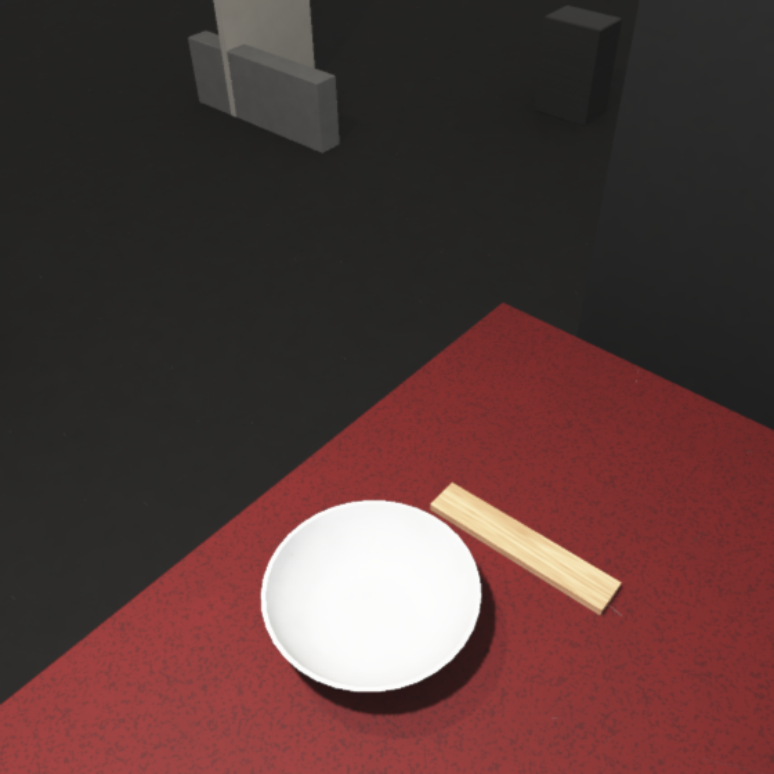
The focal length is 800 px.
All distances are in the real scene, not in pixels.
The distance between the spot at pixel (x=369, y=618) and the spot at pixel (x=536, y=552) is 15.1 centimetres.
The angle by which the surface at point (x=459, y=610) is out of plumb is 38 deg.
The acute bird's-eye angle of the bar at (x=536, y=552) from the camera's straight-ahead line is 50 deg.
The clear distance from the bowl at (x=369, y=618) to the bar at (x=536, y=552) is 4.7 centimetres.
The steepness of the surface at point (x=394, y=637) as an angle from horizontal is 0 deg.
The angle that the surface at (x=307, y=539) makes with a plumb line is 30 deg.
